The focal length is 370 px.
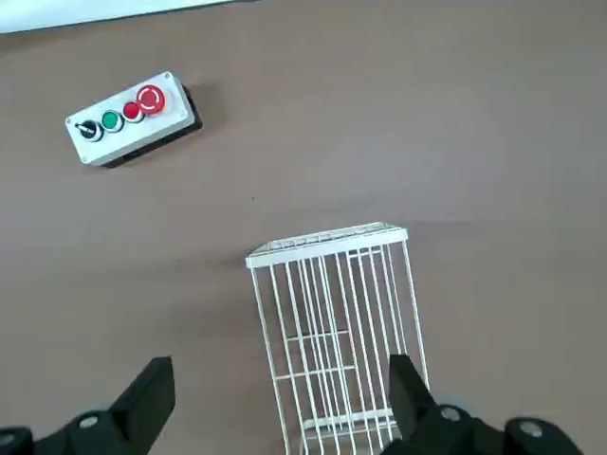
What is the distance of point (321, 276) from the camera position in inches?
22.30

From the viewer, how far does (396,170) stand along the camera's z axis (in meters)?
0.559

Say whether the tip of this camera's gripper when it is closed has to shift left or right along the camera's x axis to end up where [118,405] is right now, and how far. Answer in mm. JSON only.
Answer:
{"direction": "left", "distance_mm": 47}

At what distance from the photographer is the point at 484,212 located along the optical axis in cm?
55.6

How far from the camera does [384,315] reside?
0.572 m

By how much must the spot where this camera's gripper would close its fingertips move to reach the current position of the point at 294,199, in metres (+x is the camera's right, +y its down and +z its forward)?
(-0.007, -0.100, 0.414)

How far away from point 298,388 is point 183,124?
0.440m

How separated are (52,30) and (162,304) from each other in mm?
466

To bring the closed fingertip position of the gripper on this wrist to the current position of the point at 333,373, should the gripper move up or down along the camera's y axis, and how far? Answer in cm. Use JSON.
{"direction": "down", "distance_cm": 17.6}

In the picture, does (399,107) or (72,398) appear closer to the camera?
(399,107)

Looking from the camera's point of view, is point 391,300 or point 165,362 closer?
point 165,362

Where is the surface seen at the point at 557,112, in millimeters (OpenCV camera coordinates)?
(376, -174, 542)

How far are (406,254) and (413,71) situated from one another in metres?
0.295

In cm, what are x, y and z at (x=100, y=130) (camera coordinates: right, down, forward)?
(-28.3, -13.7, 50.5)

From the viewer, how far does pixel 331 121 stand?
560 millimetres

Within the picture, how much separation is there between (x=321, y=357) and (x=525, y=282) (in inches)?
13.18

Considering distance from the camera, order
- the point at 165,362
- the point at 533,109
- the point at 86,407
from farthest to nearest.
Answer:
the point at 86,407 → the point at 533,109 → the point at 165,362

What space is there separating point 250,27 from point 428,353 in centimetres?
57.5

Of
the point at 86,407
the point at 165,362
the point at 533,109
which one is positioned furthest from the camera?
the point at 86,407

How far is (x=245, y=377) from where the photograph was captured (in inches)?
23.21

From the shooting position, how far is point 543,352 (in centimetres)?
56.2

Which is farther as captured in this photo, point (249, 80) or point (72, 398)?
point (72, 398)

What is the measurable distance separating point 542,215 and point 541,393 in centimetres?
27.7

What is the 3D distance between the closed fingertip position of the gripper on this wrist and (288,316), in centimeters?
43.1

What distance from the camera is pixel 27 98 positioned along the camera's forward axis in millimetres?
581

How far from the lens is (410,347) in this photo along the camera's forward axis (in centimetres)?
57.3

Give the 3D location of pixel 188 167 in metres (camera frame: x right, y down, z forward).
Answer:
(-0.183, -0.097, 0.575)
